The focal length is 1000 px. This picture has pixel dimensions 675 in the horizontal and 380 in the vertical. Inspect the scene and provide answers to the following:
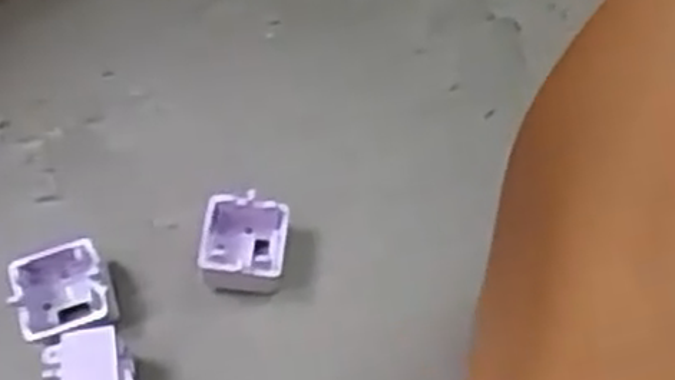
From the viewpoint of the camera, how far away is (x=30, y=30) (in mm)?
320

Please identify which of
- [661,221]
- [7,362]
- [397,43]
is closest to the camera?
[661,221]

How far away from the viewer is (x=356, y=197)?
0.269 m

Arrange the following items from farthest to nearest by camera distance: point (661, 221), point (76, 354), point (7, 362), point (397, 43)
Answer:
point (397, 43), point (7, 362), point (76, 354), point (661, 221)

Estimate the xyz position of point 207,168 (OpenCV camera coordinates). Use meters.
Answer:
(-0.035, -0.006, 0.275)

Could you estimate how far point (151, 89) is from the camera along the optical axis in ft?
0.959

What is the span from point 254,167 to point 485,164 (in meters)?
0.063

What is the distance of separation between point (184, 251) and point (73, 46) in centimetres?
8.3

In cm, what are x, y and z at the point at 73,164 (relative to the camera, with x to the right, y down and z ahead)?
(-7.1, -0.7, 28.2)

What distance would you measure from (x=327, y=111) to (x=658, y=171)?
158 mm

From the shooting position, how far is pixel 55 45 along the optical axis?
312 mm

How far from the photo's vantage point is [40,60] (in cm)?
30.9

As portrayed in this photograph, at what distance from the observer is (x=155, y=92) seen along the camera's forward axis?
0.957 feet

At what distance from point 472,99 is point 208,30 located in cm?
8.3

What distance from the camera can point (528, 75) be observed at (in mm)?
276

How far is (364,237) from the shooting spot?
263mm

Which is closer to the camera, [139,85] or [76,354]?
[76,354]

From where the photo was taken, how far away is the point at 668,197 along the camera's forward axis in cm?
13.2

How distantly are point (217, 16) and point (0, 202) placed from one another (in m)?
0.080

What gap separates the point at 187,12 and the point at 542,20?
107mm

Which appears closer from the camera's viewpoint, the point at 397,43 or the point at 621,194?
the point at 621,194

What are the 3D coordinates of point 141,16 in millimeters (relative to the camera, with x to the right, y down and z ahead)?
(-59, -53, 309)

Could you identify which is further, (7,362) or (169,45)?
(169,45)
